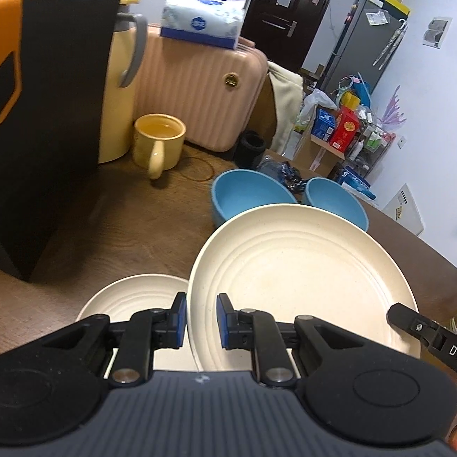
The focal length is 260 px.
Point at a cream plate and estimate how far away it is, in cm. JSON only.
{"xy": [130, 298], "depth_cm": 30.9}
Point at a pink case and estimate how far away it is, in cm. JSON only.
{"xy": [201, 102], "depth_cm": 47.0}
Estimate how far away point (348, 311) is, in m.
0.188
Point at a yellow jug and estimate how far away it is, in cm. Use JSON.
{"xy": [115, 105], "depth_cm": 37.8}
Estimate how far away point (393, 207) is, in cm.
132.1
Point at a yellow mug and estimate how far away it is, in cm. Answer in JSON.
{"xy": [159, 146], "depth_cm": 42.0}
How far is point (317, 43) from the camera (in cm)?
315.4
